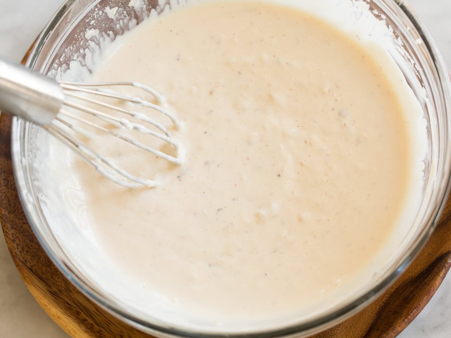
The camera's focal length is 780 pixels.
Side to side, the width of the creamy salad dressing is about 6.1 inches.
